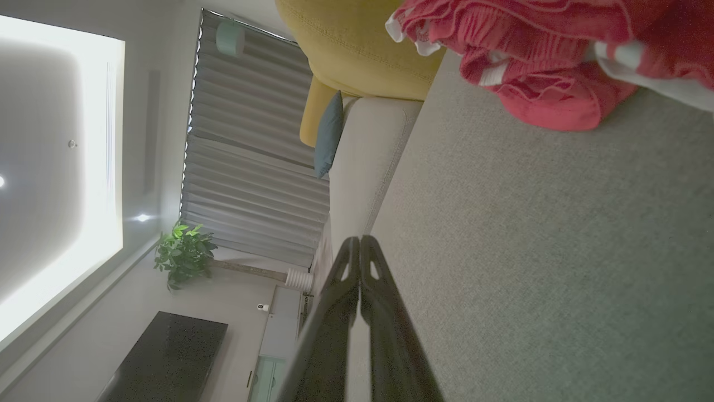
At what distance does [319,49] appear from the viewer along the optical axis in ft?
1.77

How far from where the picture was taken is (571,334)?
132 millimetres

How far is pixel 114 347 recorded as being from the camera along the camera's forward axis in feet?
7.89

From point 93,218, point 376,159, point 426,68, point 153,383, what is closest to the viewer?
point 426,68

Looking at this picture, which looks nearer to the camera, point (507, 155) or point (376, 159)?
point (507, 155)

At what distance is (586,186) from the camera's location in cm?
13.9

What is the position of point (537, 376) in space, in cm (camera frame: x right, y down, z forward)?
(9.5, 8.1, 14.2)

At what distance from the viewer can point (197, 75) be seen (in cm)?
325.5

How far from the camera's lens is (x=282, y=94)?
3.46 metres

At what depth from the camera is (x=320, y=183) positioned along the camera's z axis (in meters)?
3.97

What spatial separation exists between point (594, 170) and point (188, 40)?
13.359ft

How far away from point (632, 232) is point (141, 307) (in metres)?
3.75

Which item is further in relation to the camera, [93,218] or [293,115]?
[293,115]

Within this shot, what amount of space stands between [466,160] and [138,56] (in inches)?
144.19

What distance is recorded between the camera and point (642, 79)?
11.0 cm

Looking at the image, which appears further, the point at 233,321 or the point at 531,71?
the point at 233,321

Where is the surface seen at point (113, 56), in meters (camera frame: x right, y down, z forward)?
(-2.100, -1.437, 2.252)

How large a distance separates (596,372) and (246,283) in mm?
3985

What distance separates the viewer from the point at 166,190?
367.5 centimetres

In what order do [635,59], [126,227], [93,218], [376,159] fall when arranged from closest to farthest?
[635,59]
[376,159]
[93,218]
[126,227]

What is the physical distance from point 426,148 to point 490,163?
0.13 meters

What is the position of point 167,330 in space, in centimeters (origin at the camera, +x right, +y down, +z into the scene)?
(-188.2, 105.8, 267.6)

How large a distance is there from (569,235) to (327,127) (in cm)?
175.7
